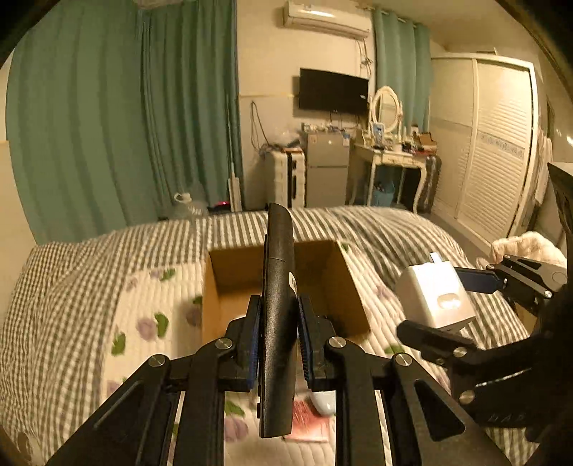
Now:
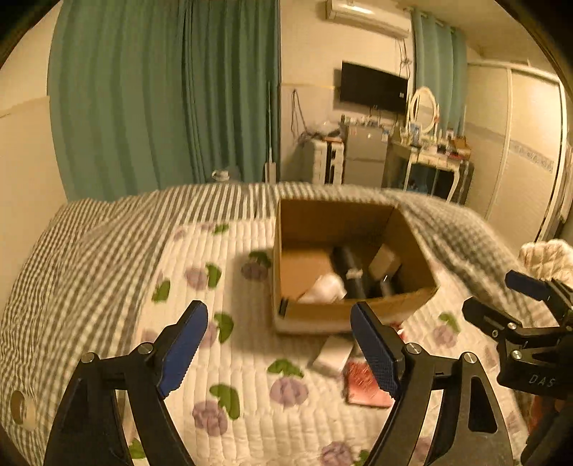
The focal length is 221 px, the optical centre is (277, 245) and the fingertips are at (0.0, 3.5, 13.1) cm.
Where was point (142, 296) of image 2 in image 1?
[104, 350]
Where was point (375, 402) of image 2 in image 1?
[312, 436]
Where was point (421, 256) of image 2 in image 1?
[357, 294]
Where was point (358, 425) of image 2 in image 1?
[296, 460]
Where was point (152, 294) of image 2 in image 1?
[111, 347]
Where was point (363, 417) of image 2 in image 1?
[300, 451]
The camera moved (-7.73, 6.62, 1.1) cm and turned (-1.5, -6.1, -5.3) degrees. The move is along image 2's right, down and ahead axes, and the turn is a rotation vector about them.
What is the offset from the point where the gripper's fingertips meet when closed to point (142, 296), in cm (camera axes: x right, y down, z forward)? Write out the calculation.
Match in image 1: (104, 350)
Lens distortion: too large to triangulate
Estimated depth ≈ 27.3 cm
Right of the camera ≈ -19.8 cm
Down from the camera ≈ 7.5 cm
From the fingertips = (right, down, depth) − fingertips = (-19.8, 7.5, 27.3) − (0.0, 3.5, 13.1) = (-19.8, 4.0, 14.2) cm
Would the fingertips close on that exact spot? no
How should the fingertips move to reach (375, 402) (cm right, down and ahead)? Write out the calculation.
Match in image 1: (312, 436)
Lens distortion: too large to triangulate
Estimated depth ≈ 20.8 cm
Right of the camera ≈ 12.4 cm
Down from the camera ≈ 19.9 cm
From the fingertips = (right, down, depth) − fingertips = (12.4, 19.9, 20.8) − (0.0, 3.5, 13.1) = (12.4, 16.4, 7.7) cm
Would the fingertips close on that exact spot? no
